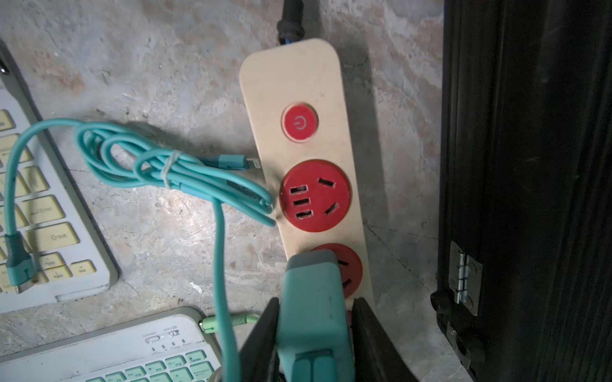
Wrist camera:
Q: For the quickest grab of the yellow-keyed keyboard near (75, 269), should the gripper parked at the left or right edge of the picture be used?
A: Left.
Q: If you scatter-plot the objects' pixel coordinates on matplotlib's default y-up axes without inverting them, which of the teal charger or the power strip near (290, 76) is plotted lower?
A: The power strip.
